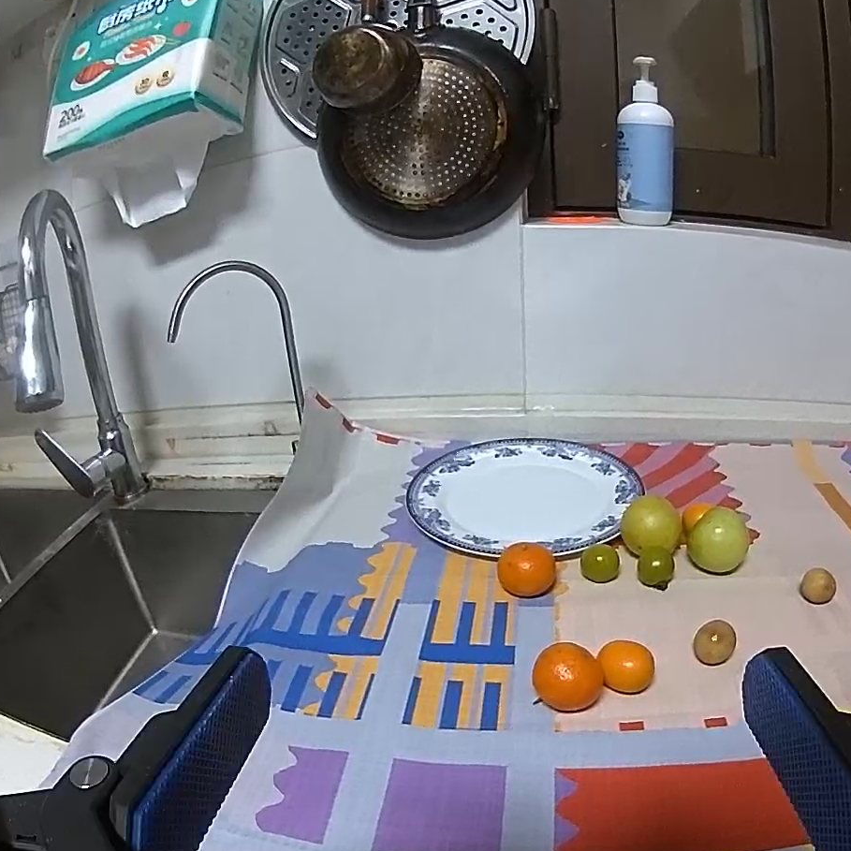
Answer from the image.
To reach the horizontal middle of the picture, the orange fruit near (x=567, y=673) must slide left.
the depth move for the sink basin near (x=42, y=602) to reach the orange fruit near (x=567, y=673), relative to the camera, is closer
toward the orange fruit near (x=567, y=673), the camera-relative depth direction for the blue-patterned plate near (x=490, y=496): closer
In this photo, the way the sink basin near (x=42, y=602) must go, left or right, to reach the orange fruit near (x=567, y=673) is right.
to get centred horizontally in the frame, the tap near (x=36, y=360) needs to go right.
